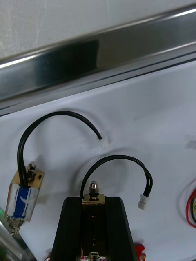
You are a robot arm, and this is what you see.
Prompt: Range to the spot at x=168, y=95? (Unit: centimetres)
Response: 9.4 centimetres

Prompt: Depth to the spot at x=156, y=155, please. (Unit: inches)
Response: 4.3 inches

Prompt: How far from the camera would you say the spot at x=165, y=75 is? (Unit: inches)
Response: 3.5 inches

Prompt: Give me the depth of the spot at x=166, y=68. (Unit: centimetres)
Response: 8.8 centimetres

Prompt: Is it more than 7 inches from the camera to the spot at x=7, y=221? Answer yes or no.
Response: no

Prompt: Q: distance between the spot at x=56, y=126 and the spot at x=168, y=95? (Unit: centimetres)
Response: 6.8 centimetres

